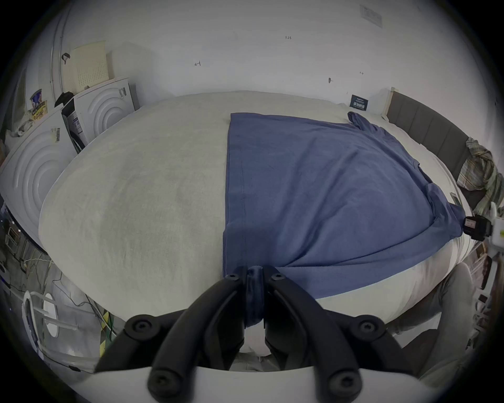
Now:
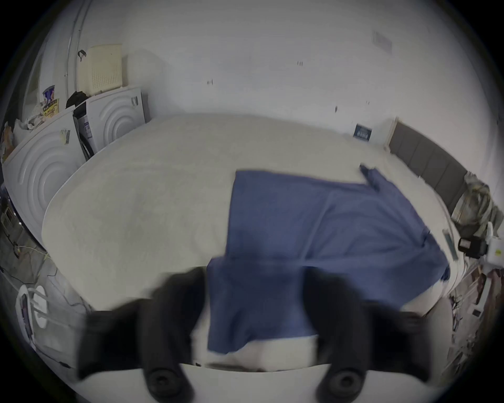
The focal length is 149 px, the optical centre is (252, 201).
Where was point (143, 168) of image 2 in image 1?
[132, 143]
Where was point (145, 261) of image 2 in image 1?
[126, 222]
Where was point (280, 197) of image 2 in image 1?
[277, 146]
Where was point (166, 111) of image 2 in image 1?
[155, 99]
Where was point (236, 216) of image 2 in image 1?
[228, 164]
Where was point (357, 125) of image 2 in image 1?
[353, 96]
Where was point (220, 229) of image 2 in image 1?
[210, 178]
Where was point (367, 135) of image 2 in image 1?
[364, 105]
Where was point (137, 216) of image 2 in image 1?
[122, 181]
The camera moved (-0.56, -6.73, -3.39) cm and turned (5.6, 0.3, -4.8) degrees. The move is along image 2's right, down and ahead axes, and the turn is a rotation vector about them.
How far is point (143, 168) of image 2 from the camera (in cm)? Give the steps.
In image 1: (132, 143)
Lens distortion: too large to triangulate
Depth by eye ≈ 37.1 cm
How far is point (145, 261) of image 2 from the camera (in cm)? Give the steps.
In image 1: (126, 222)
Lens distortion: too large to triangulate
Depth by eye ≈ 19.1 cm
